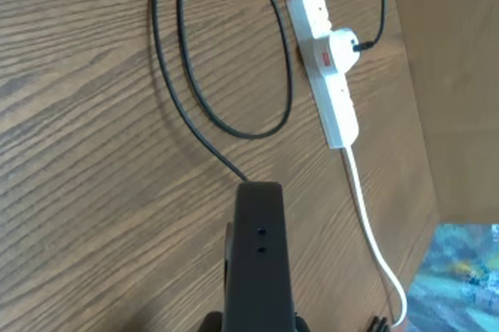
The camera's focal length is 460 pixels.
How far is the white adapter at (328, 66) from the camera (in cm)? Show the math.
True span ≈ 6.3 cm
Edges: (307, 73), (357, 59)
Apparent span = √((357 - 307)² + (73 - 59)²) = 52 px
Depth = focal length × true span / apparent span = 460 × 6.3 / 52 = 55.7 cm
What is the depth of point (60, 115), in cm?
31.7
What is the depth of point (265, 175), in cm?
50.7
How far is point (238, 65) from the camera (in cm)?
48.1
